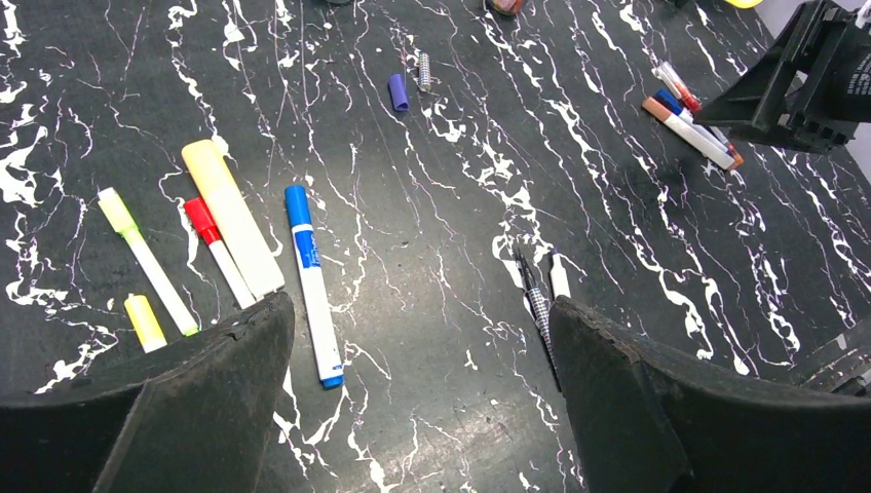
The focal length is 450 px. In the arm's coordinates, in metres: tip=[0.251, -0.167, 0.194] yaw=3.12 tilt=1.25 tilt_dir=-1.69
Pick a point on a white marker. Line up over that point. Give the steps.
White marker: pixel (328, 358)
Where the gripper would land: (349, 361)
Gap right in the picture ≈ -0.016 m
Gap up in the picture ≈ 0.000 m
Picture right, in the arm's axes = (cos(yaw), sin(yaw)) = (cos(3.12), sin(3.12)) = (-1.000, 0.022)
Picture up, in the arm's axes = (-sin(yaw), cos(yaw)) = (-0.022, -1.000)
Move = gap right · picture right + gap up · picture up = -0.016 · (-1.000, 0.022) + 0.000 · (-0.022, -1.000) = (0.016, 0.000) m
New position = tip + move = (0.251, -0.167) + (0.016, 0.000) = (0.267, -0.167) m
Distance to move = √(0.016² + 0.000²) = 0.016 m
Lined up before moving (within 0.02 m)? 0.016 < 0.02, so yes
